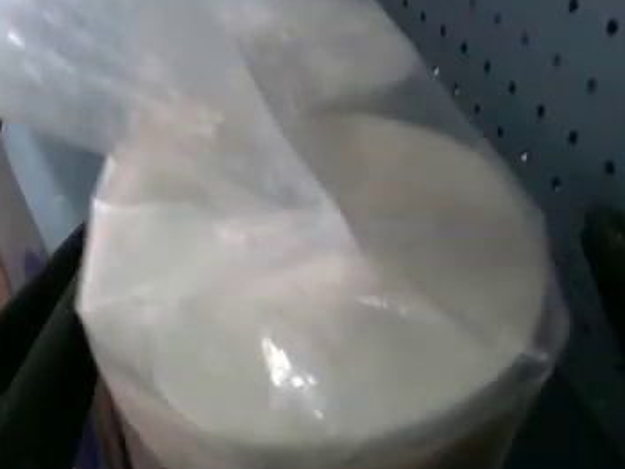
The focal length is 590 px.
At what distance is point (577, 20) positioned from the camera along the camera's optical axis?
0.792 ft

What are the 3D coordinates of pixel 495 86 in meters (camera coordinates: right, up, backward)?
(0.091, 0.074, -0.298)

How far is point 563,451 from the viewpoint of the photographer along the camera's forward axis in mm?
251

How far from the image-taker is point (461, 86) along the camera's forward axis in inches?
12.97

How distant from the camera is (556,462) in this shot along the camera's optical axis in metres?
0.247

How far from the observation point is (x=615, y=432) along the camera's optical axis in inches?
9.72

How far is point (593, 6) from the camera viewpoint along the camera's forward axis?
9.15 inches

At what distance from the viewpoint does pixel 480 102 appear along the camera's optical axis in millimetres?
312

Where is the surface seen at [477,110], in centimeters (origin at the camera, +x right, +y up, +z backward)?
(8.7, 6.6, -31.8)

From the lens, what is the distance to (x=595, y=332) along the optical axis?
253 mm

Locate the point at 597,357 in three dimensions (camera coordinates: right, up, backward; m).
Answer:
(0.121, -0.053, -0.252)

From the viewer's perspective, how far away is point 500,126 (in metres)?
0.299
